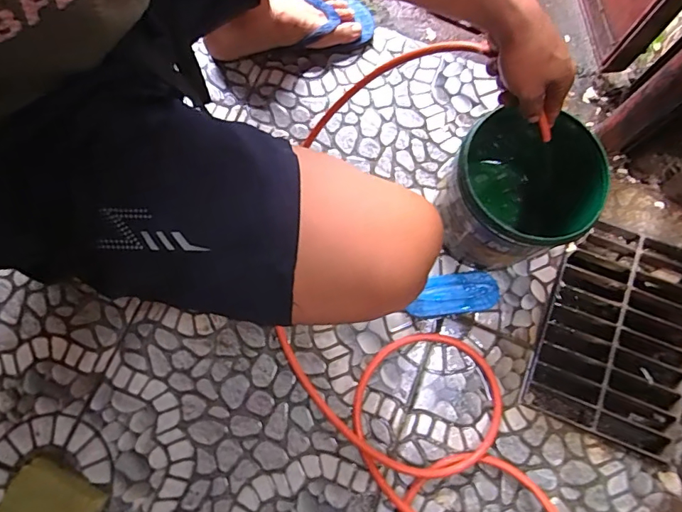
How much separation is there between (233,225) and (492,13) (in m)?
0.29

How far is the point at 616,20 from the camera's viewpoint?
0.68 m

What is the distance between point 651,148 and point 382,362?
48.0 cm

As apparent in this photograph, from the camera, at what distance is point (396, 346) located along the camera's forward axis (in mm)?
674

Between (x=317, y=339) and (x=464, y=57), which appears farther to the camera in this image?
(x=464, y=57)

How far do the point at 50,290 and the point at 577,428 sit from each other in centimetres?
75.1

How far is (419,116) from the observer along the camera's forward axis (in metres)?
0.74

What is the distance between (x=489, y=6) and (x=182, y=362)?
56.9 cm

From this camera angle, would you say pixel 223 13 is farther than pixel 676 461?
No

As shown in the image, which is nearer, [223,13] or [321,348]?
[223,13]

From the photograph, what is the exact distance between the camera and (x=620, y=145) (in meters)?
0.69

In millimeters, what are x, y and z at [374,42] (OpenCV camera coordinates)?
(56, -352, 764)

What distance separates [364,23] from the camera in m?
0.74

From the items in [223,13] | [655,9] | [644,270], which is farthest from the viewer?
[644,270]

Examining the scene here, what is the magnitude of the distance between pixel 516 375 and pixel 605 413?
13.3cm

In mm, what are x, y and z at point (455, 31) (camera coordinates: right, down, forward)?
(201, -392, 803)

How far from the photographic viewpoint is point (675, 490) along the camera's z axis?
2.068 feet

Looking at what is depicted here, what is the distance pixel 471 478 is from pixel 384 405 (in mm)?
146

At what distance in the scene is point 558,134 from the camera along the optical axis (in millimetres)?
544

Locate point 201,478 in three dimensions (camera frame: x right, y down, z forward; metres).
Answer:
(-0.180, 0.287, 0.637)

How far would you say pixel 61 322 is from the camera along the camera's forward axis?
2.223ft

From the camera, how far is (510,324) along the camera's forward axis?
678 millimetres

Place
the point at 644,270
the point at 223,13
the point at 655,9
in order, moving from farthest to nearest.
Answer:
the point at 644,270 > the point at 655,9 > the point at 223,13
